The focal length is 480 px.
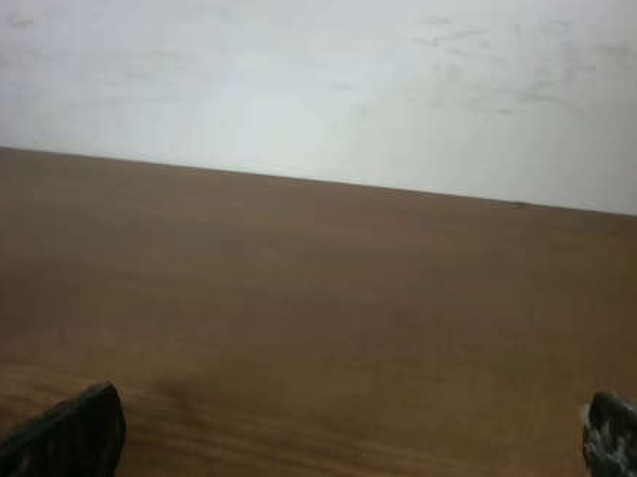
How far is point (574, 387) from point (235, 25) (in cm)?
52.0

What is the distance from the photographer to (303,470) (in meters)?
0.27

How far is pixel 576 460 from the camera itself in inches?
10.75

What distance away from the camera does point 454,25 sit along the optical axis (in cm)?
51.8

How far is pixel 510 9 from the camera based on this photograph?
19.60 inches

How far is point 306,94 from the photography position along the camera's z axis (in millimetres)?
592

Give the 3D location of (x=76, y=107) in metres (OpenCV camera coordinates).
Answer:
(-0.326, -0.178, 0.672)

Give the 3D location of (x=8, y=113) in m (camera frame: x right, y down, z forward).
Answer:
(-0.434, -0.176, 0.701)

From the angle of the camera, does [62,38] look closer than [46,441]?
No

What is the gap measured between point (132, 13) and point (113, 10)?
0.080ft

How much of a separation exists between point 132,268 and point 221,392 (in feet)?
0.60

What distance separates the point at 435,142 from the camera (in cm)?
58.5

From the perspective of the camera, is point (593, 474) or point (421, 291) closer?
point (593, 474)

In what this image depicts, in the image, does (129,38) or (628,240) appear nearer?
(628,240)

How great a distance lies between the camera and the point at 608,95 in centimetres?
51.4

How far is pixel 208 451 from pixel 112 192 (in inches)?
16.03

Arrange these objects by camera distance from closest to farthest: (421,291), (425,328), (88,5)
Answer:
(425,328), (421,291), (88,5)

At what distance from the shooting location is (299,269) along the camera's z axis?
456 millimetres

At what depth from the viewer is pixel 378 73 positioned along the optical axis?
562mm

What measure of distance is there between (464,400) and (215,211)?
0.35 m

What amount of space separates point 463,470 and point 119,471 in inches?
7.70

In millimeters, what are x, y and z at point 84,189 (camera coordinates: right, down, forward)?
(-285, -60, 606)

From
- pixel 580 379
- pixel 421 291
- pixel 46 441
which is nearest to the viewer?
pixel 46 441
